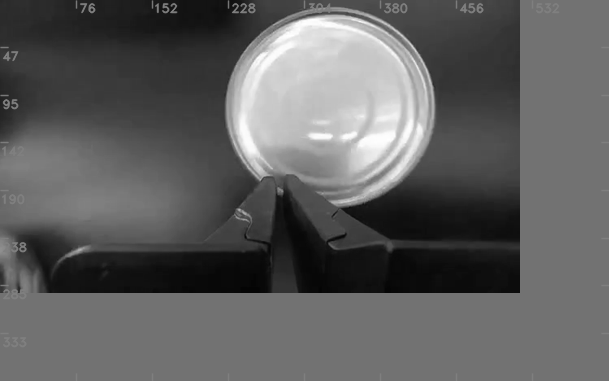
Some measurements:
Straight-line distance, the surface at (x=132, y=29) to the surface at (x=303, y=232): 18.3 centimetres.
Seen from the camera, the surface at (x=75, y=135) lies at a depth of 18.6 centimetres.
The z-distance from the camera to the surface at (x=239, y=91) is 16.9 centimetres.
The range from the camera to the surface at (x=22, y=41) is 19.8 centimetres.
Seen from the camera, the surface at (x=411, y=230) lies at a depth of 14.6 centimetres.
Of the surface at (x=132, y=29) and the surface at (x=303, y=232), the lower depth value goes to the surface at (x=303, y=232).
